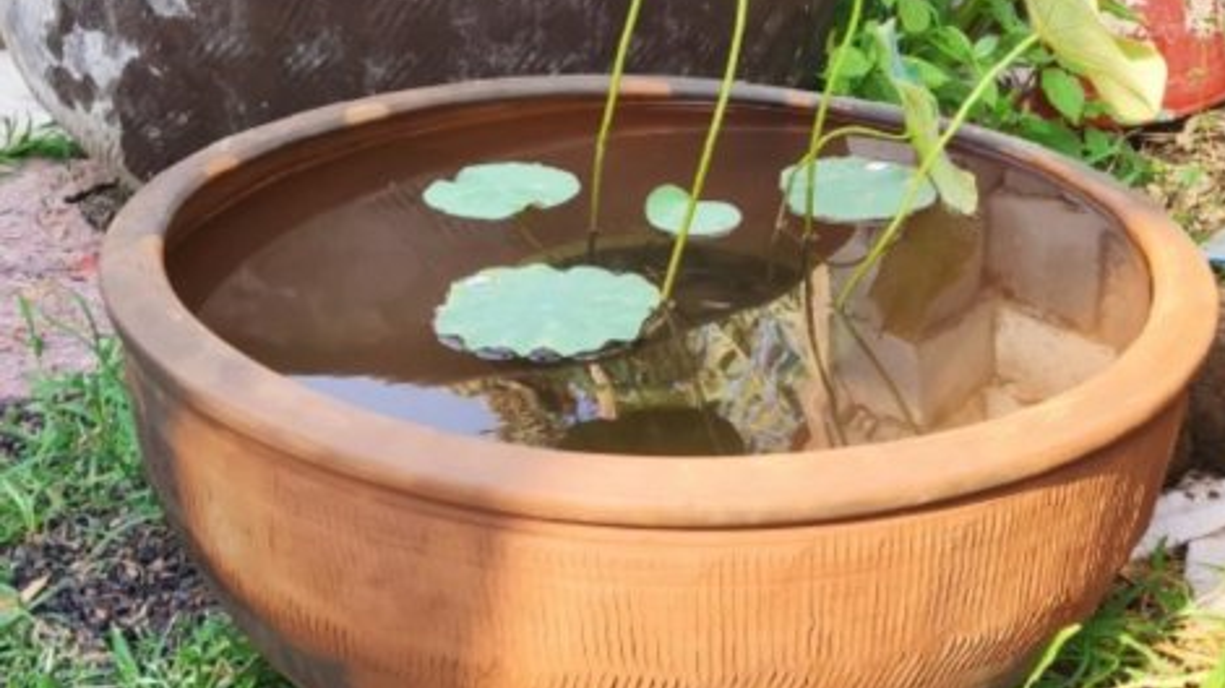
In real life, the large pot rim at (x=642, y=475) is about 79 cm long.
